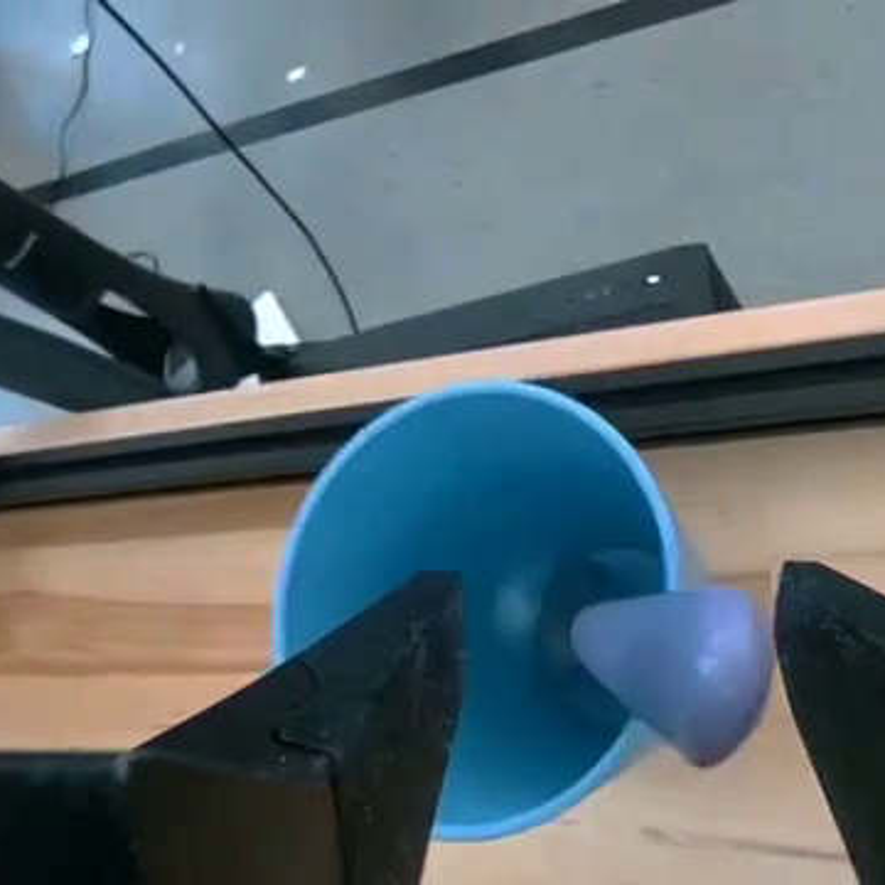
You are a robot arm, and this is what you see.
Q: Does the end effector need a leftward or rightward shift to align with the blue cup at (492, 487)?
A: Hmm, left.
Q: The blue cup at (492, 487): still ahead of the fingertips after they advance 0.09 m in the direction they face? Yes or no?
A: No.
